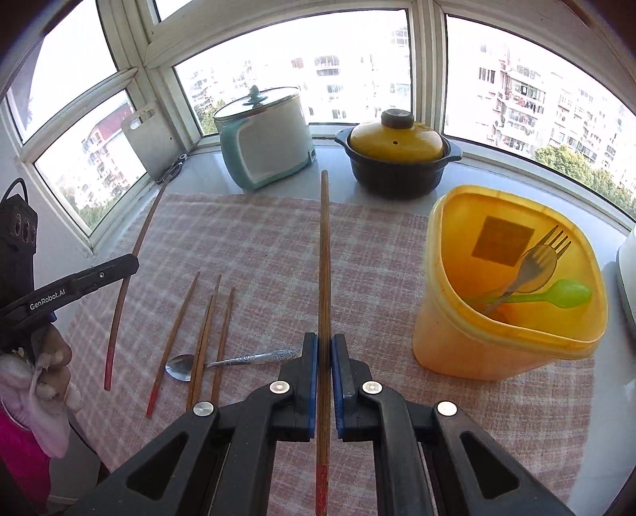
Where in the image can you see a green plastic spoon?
(565,295)

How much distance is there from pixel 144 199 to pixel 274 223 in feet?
1.597

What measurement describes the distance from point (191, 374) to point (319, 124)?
0.568 meters

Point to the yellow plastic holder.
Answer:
[477, 341]

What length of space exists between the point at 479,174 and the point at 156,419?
65.1 centimetres

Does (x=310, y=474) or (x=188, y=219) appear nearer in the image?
(x=310, y=474)

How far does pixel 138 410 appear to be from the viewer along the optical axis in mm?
220

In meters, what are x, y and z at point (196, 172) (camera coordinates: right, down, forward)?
(-0.324, -0.272, 0.541)

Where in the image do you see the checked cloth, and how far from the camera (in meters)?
(378, 246), 0.304 meters

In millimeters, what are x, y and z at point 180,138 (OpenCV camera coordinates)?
(-435, -430, 582)

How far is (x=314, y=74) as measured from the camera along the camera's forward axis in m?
0.399

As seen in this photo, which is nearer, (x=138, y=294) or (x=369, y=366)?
(x=369, y=366)

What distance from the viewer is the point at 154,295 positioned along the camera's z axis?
323 millimetres

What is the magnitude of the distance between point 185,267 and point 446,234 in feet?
1.165

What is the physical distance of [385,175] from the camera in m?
0.306

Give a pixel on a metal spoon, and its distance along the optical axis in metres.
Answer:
[181, 367], 0.246 metres

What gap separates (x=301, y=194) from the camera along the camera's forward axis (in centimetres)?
39.2

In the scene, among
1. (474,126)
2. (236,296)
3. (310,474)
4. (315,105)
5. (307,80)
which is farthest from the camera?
(315,105)

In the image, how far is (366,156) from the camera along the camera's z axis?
308 millimetres

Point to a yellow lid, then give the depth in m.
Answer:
[398,159], 0.285 m

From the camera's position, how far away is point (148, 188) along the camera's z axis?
0.564 meters

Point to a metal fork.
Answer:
(533, 266)

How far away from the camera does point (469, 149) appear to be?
1.286ft
